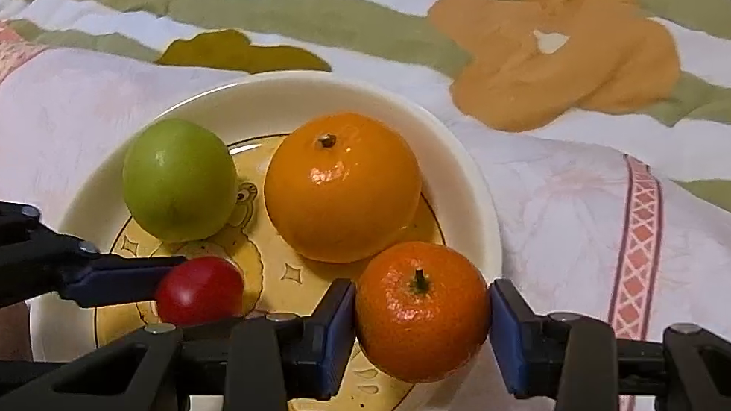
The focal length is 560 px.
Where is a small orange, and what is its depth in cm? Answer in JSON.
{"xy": [419, 295], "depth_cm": 12.6}
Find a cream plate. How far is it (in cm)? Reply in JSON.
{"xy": [250, 113], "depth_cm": 26.9}
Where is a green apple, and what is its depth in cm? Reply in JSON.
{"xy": [179, 171], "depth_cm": 21.0}
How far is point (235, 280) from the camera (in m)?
0.20
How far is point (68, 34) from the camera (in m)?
0.73
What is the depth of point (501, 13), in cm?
61.2
